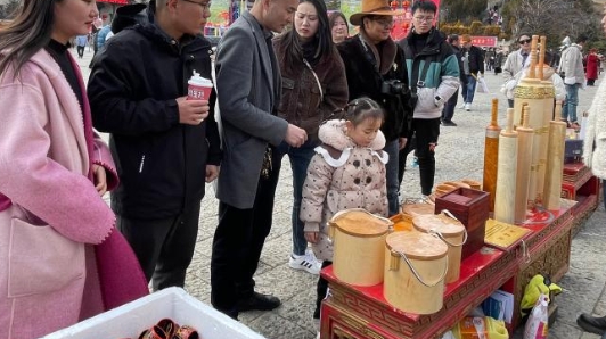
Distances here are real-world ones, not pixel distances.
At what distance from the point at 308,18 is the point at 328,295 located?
1476mm

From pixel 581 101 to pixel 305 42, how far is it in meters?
12.5

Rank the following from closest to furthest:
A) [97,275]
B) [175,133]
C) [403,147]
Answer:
[97,275] → [175,133] → [403,147]

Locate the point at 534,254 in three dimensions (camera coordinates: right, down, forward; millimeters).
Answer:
(1159, 424, 2601)

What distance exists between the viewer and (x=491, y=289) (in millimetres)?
2262

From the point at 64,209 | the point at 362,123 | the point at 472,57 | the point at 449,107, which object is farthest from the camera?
the point at 472,57

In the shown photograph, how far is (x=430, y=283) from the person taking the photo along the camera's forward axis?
67.1 inches

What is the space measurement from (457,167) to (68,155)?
5293mm

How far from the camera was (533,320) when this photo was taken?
2.43m

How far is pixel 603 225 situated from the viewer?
428 cm

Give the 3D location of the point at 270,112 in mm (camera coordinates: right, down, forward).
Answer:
(-151, -268, 2392)

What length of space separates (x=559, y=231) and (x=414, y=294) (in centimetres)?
159

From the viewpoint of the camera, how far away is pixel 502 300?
245cm

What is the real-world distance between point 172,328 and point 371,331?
2.65ft

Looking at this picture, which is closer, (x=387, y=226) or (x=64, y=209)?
(x=64, y=209)

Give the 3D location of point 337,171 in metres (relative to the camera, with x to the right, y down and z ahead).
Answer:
(0.16, 0.01, 2.43)

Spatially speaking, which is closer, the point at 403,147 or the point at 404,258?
the point at 404,258

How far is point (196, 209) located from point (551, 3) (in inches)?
1702

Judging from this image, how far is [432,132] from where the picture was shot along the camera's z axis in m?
4.45

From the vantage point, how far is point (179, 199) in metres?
1.93

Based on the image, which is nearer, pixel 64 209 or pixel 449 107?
pixel 64 209

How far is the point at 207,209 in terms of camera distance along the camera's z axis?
14.0ft

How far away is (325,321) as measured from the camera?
6.70 ft
